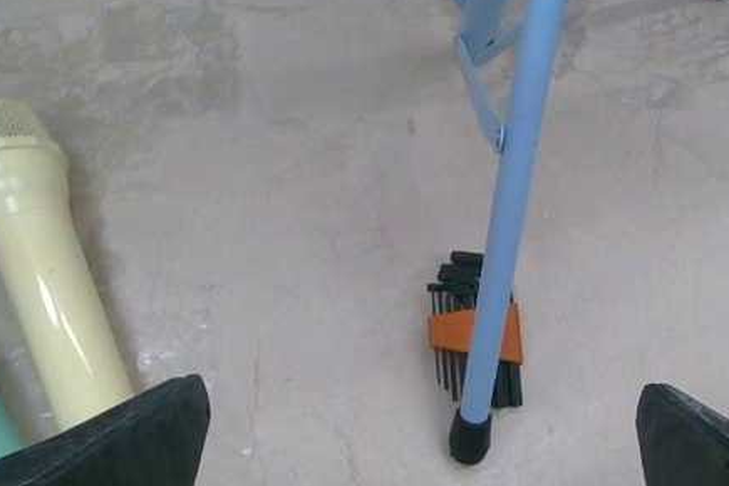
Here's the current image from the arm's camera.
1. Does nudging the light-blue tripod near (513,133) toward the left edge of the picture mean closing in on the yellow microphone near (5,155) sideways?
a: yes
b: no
a: yes
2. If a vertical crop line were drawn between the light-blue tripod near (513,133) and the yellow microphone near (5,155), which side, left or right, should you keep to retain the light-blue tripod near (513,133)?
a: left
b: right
b: right
